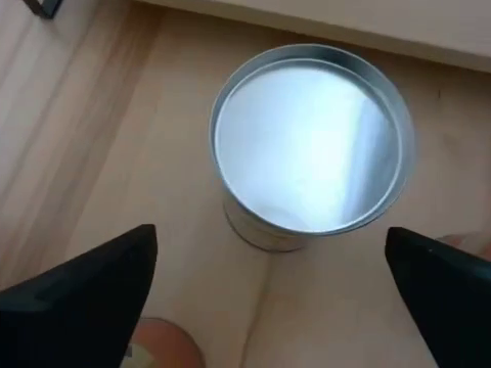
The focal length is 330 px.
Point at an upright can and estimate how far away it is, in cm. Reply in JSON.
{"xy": [307, 144], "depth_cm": 11.3}
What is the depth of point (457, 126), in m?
0.217
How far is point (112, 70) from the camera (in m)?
0.223
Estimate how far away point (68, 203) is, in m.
0.198
